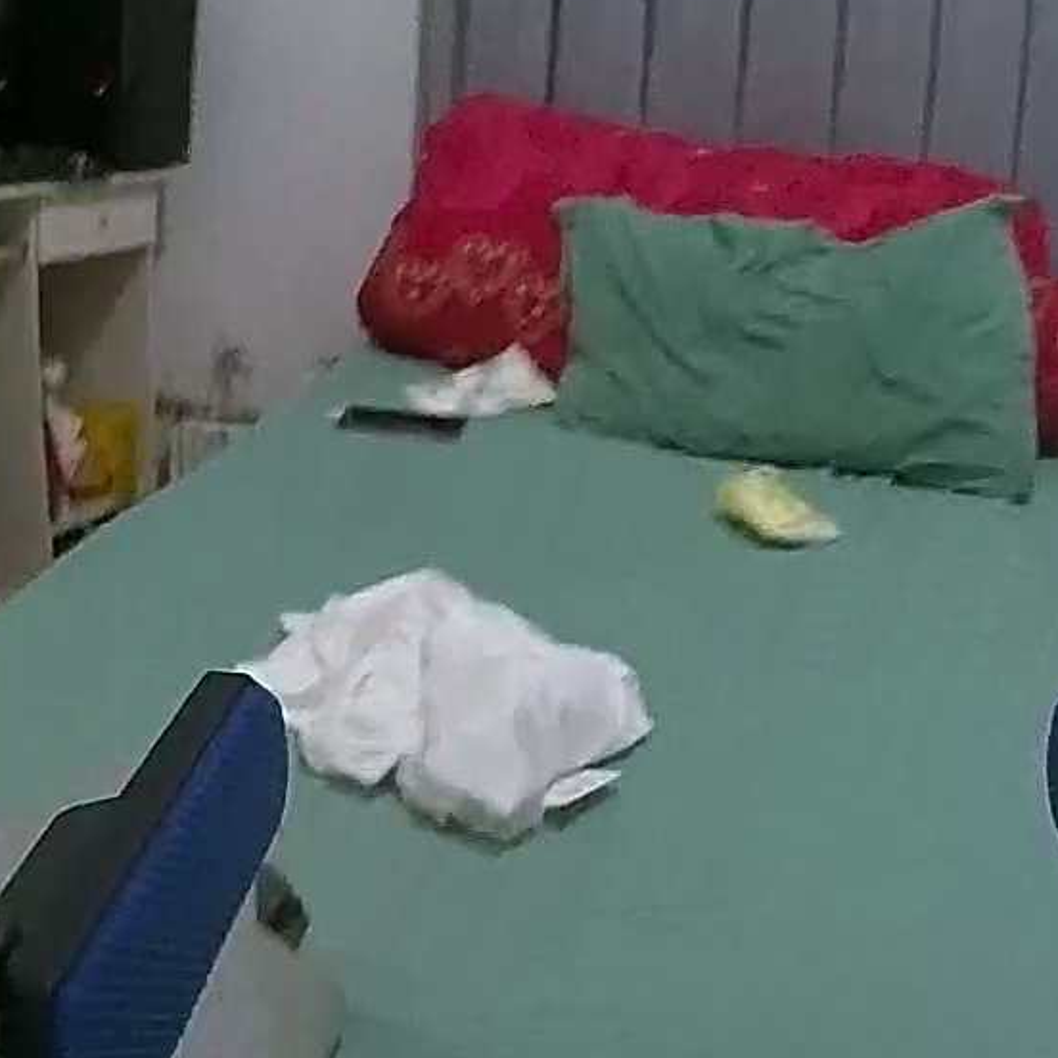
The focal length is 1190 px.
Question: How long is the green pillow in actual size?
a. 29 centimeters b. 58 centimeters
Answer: b

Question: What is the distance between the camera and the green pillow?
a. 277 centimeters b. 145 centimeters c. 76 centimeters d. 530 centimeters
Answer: b

